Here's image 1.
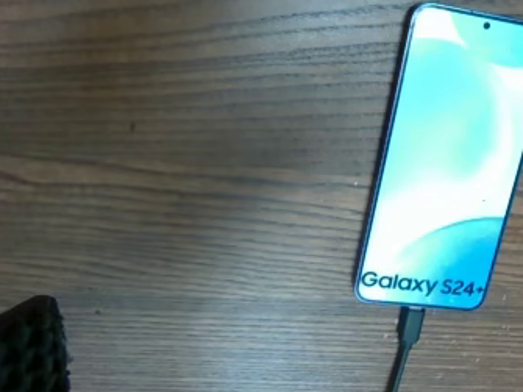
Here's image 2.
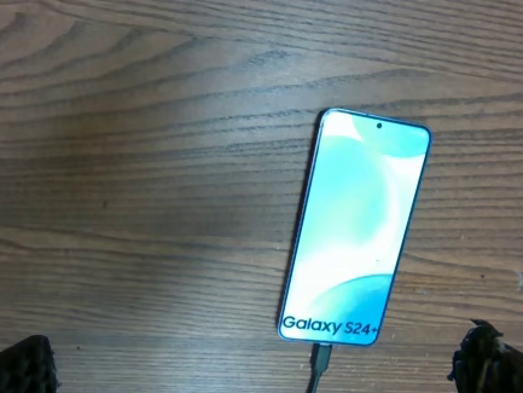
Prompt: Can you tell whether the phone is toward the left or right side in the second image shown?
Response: Right.

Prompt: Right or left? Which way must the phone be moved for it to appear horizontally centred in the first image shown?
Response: Left.

